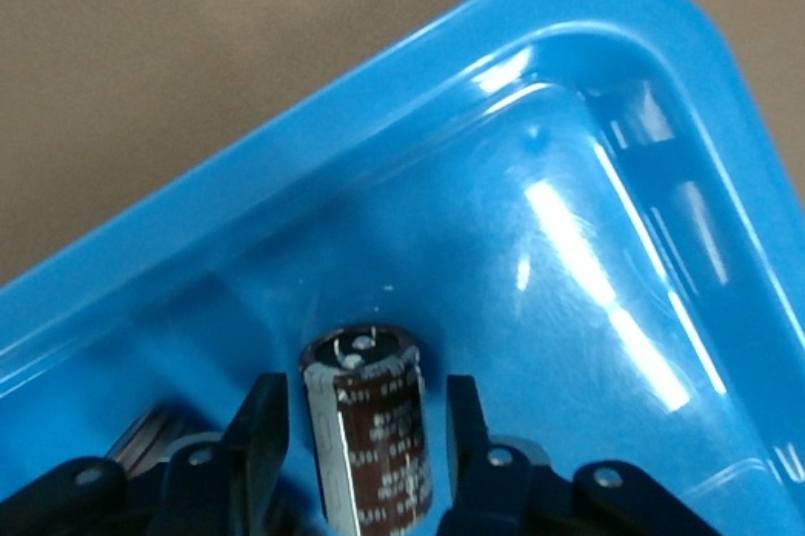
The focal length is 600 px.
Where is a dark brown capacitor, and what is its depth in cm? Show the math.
Location: (376, 450)
Opposite edges: (314, 441), (424, 426)
Apparent size = √((424 - 314)² + (441 - 426)²) = 111 px
Real size ≈ 2.8 cm
Distance = focal length × real size / apparent size = 600 × 2.8 / 111 = 15.1 cm
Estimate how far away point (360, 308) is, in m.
0.162
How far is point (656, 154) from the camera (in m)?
0.139
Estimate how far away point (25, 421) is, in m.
0.168
